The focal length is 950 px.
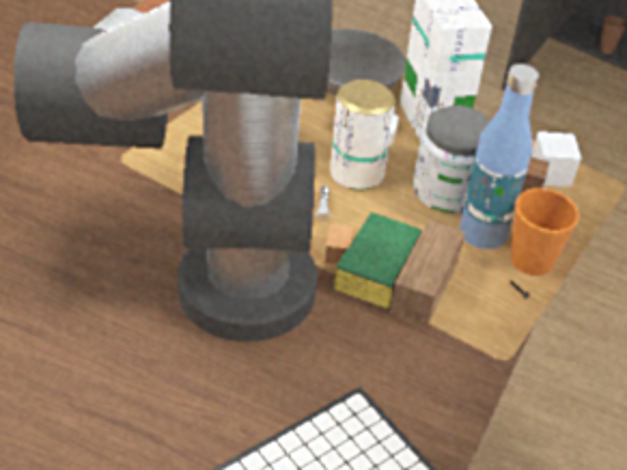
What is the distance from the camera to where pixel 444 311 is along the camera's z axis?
3.401 feet

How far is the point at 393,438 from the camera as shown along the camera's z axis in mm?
895

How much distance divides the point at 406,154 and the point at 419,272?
0.264 m

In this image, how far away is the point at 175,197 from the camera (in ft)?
3.751

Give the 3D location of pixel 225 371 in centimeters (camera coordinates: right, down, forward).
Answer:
(-8.4, 13.4, 96.5)

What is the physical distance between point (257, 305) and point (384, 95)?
0.976 feet

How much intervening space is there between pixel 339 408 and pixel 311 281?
0.500 ft

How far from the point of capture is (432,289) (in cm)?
99.3

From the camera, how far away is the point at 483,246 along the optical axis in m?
1.109

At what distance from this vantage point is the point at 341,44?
1353 millimetres

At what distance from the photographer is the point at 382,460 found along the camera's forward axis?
0.877 m

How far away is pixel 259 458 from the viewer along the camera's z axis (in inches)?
34.46

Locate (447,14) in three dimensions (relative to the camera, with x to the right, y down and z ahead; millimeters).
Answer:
(161, -268, 1148)
